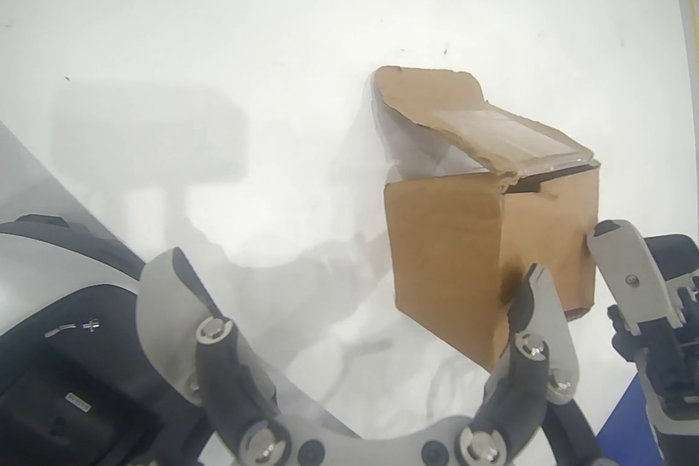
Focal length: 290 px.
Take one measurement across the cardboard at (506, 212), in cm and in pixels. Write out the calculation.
Physical size ≈ 10.8 cm
Edges: (387, 222), (597, 205)
Size in the image = √((597 − 387)² + (222 − 205)²) = 211 px
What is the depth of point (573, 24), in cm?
22.5
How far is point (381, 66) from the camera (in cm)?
15.7
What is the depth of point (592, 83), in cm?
25.2
